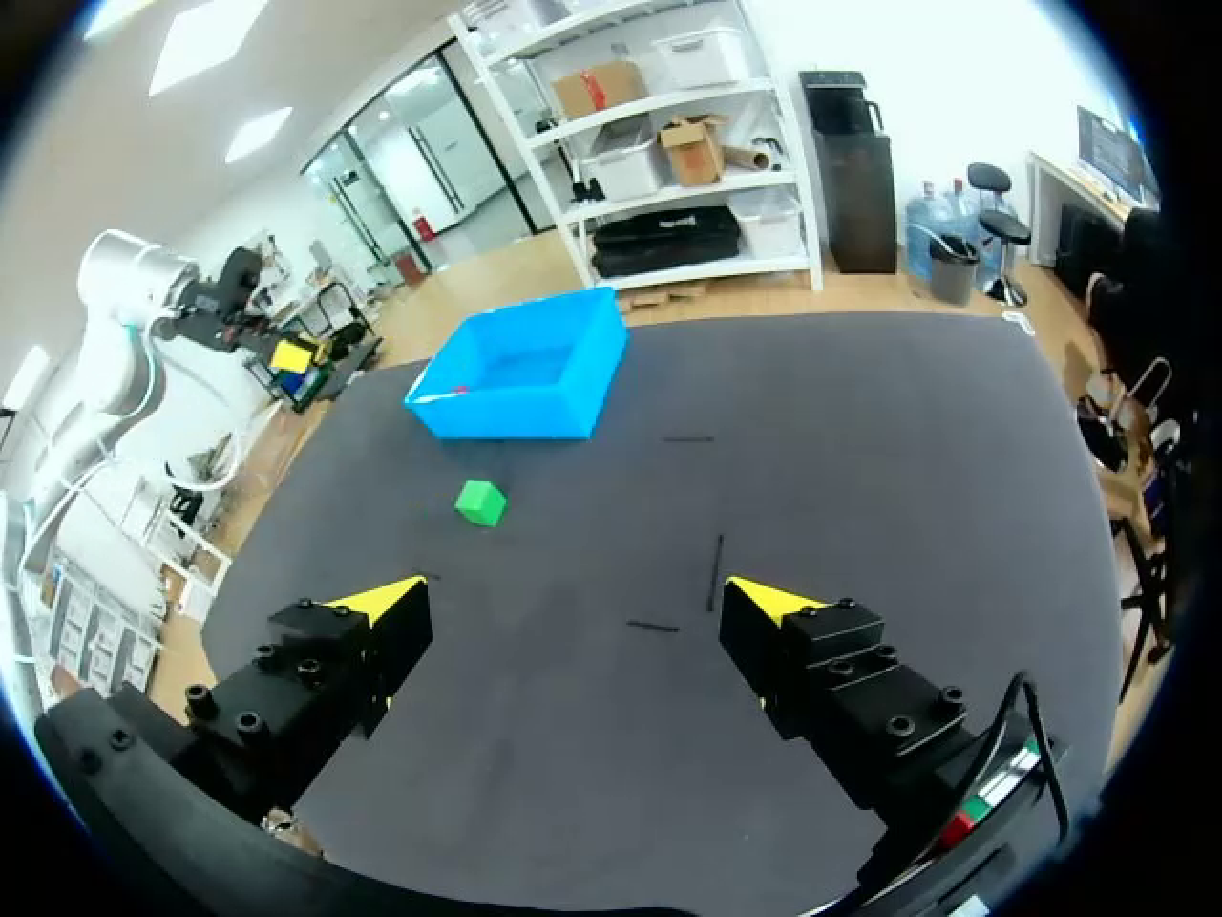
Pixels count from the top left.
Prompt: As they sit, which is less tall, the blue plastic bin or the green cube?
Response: It's the green cube.

